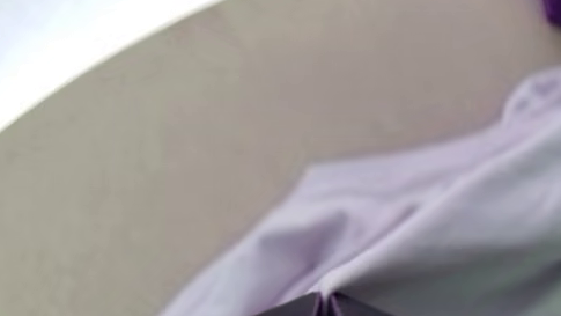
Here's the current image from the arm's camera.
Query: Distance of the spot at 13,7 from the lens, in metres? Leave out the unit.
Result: 0.316
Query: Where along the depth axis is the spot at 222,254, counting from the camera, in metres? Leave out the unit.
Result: 0.222
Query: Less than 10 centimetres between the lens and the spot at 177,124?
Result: no
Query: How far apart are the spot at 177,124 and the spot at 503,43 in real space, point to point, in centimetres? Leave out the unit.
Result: 24.5
